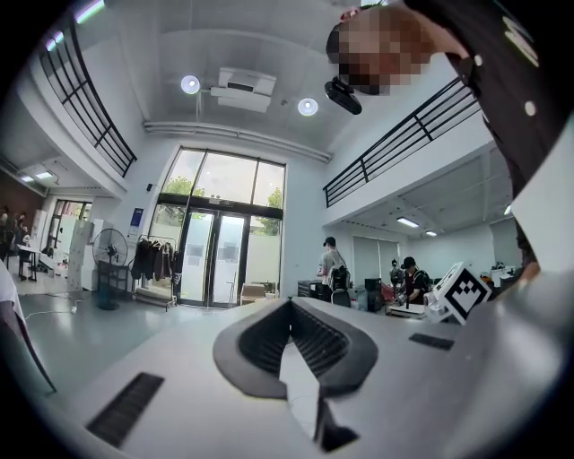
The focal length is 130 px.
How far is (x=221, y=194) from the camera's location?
3.39m

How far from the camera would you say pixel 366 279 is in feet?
12.28

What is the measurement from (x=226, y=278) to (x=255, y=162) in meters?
3.48

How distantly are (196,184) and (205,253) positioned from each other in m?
1.93

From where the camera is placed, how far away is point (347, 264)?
12.785 ft

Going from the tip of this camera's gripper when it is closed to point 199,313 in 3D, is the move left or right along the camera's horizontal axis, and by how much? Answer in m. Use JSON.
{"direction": "left", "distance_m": 1.842}

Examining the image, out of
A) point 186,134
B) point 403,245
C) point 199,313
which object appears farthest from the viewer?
point 403,245

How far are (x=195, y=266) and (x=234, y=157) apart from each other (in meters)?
3.36

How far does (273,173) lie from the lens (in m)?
4.08

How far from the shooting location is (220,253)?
307.5 centimetres

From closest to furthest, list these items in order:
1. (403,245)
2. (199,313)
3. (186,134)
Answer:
(199,313) → (186,134) → (403,245)

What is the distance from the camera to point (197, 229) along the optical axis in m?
3.02

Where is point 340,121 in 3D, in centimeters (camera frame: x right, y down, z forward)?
(162.4, -332.3, 332.5)

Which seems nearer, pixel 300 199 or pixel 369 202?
pixel 369 202

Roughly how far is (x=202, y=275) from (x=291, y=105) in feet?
17.53

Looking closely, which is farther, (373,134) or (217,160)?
(217,160)

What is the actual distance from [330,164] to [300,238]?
2670mm

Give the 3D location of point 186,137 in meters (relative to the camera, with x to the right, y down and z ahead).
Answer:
(-3.094, -2.854, 3.116)

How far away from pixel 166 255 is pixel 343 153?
5202 millimetres

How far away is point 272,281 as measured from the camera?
129.93 inches

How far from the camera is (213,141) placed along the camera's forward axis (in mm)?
3376

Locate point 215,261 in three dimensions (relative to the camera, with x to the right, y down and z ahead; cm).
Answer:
(-172.5, 76.4, 299.5)

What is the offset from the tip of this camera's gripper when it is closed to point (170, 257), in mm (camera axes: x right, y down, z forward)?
(-2531, 555, 2259)

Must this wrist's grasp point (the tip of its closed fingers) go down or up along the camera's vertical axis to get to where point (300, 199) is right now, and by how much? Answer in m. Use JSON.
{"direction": "up", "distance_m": 0.938}

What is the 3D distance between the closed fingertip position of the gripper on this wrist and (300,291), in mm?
2952

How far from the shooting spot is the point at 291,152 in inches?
161.83
